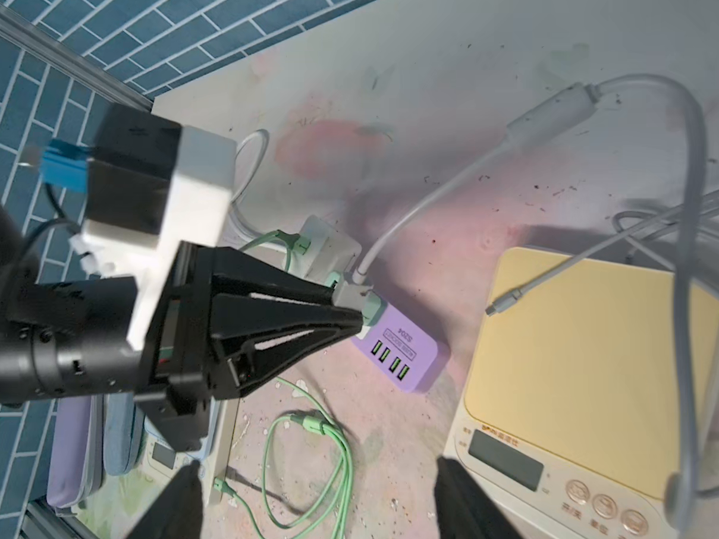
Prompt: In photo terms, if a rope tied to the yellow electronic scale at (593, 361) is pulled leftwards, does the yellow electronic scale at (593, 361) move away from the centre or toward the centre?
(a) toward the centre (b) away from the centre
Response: (a) toward the centre

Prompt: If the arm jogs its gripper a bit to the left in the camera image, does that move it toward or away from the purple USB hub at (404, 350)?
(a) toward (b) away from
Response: (b) away from

